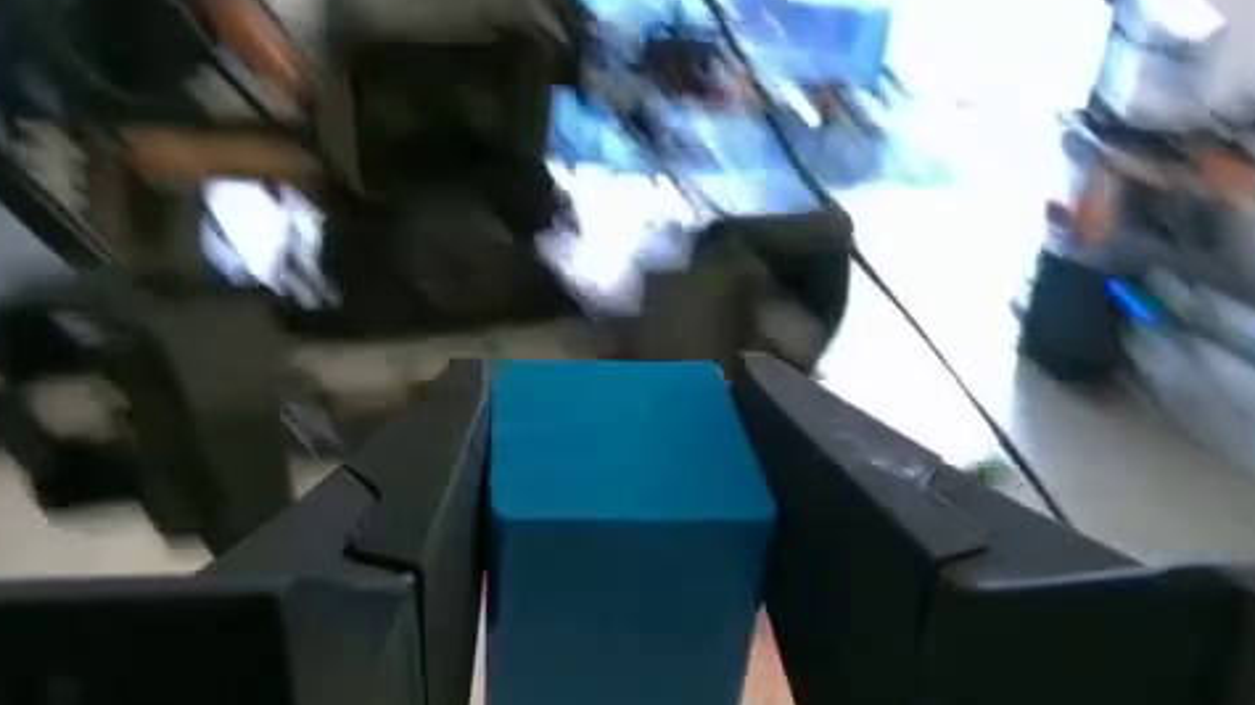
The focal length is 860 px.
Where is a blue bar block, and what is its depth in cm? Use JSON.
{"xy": [635, 510], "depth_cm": 8.8}
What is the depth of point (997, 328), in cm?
350.0
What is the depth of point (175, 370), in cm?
15.5
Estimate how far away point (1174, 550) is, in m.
2.127
